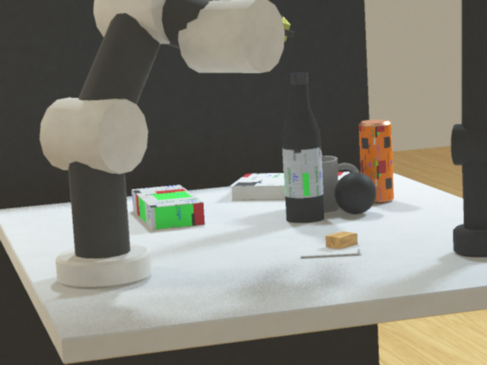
The can @ <377, 157> appears at a camera distance of 2.23 m.
The real-world distance between the block @ <341, 239> and the bottle @ <302, 156> is approximately 0.22 m.
The scene depth at the hex key @ <332, 255> is 1.88 m.
The depth of the surface at <49, 113> is 1.79 m.
